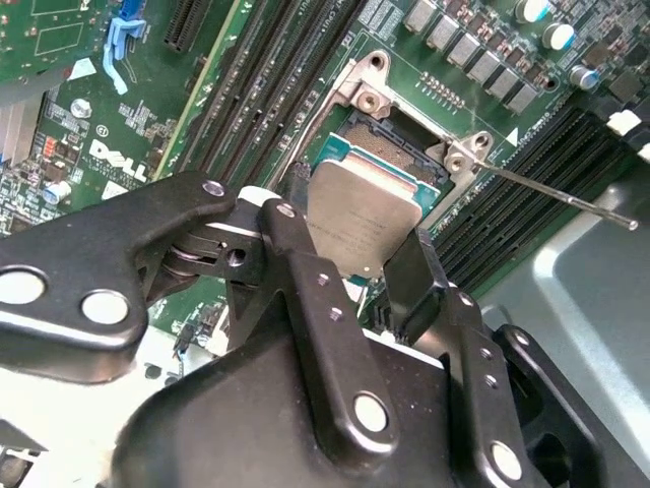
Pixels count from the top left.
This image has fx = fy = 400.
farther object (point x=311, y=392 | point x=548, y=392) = point x=548, y=392
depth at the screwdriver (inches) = can't see any screwdriver
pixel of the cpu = x=366, y=203
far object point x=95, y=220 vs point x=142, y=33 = point x=142, y=33
